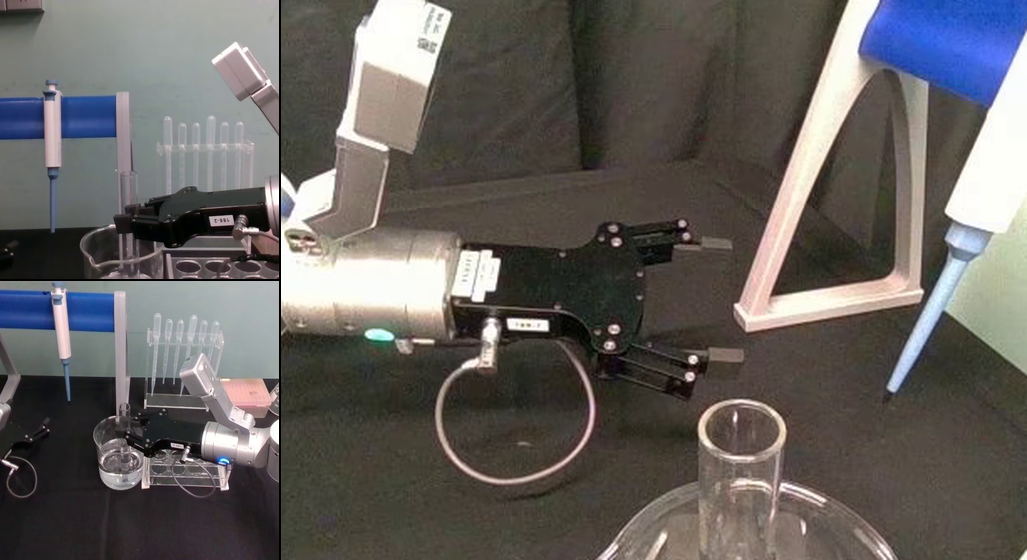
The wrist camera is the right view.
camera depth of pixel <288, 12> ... 61.9 cm
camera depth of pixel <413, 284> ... 32.4 cm
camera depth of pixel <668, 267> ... 59.3 cm
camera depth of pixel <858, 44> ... 42.1 cm
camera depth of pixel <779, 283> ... 57.4 cm
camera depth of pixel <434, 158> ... 71.8 cm
